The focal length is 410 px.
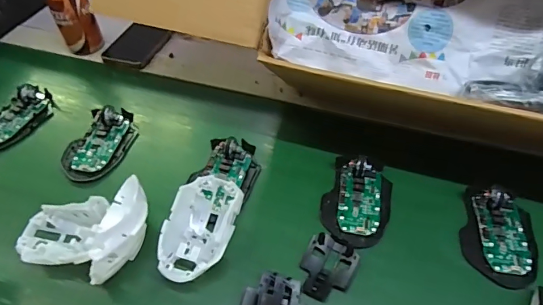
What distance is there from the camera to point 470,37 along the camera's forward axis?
452 millimetres

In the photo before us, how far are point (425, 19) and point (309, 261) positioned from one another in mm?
295

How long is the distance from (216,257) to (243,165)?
0.427 ft

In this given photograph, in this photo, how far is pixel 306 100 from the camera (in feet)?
1.92

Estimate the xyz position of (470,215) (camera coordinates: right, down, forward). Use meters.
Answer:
(0.218, 0.069, 0.441)

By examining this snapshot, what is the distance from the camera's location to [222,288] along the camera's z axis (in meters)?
0.42

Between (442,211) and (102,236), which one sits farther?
(442,211)

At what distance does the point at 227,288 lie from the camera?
423 millimetres

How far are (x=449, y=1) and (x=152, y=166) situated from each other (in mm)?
400

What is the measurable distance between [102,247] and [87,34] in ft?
1.31

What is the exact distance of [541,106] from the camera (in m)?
0.39

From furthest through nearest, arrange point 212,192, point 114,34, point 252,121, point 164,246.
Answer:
point 114,34
point 252,121
point 212,192
point 164,246

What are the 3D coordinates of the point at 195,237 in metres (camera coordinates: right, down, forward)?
(-0.080, 0.090, 0.427)

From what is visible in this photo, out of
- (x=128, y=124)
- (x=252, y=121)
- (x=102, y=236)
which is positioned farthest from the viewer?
(x=252, y=121)

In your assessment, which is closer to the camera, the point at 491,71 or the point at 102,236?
the point at 102,236

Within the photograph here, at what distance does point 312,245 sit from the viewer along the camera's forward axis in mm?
419

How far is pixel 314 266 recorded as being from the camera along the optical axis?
405mm

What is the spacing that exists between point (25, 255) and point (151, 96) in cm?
29.4

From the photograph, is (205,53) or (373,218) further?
(205,53)

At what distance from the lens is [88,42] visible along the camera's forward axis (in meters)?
0.64

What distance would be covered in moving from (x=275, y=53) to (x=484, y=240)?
1.001 ft

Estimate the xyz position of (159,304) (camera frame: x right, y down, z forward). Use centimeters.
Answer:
(-11.4, 15.3, 40.9)

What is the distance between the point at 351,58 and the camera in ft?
1.58
